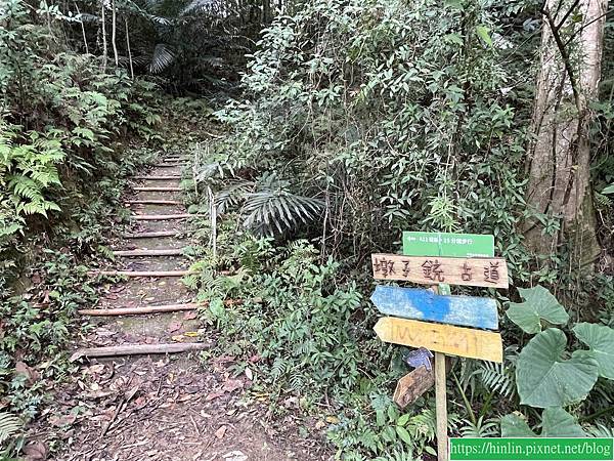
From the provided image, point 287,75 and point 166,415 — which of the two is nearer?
point 166,415

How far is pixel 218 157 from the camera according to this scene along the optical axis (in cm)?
492

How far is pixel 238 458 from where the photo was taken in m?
2.50

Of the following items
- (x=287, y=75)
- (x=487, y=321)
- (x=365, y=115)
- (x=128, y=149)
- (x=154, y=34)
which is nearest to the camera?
(x=487, y=321)

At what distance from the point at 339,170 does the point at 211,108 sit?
6795 millimetres

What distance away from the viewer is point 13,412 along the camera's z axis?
102 inches

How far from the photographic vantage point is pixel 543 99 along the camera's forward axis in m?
2.86

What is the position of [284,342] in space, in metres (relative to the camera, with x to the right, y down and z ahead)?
(-0.17, 0.87, 3.23)

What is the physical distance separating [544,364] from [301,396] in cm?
156

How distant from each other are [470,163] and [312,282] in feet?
4.73

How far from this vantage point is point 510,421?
87.5 inches

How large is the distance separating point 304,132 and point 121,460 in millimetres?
3026

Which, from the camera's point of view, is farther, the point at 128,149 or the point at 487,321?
the point at 128,149

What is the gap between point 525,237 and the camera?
2.96 metres

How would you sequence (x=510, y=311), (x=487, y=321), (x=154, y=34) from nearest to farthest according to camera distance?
(x=487, y=321) < (x=510, y=311) < (x=154, y=34)

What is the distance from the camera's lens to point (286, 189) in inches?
165

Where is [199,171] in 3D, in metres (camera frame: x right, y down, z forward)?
(-1.37, -0.75, 5.27)

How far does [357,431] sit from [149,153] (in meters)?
5.86

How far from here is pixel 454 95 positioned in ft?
8.64

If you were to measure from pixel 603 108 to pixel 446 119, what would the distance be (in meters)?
1.03

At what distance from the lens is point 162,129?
8.00 metres

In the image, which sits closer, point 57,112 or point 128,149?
point 57,112

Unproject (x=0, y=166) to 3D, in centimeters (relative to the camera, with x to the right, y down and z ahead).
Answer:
(-270, -56, 366)
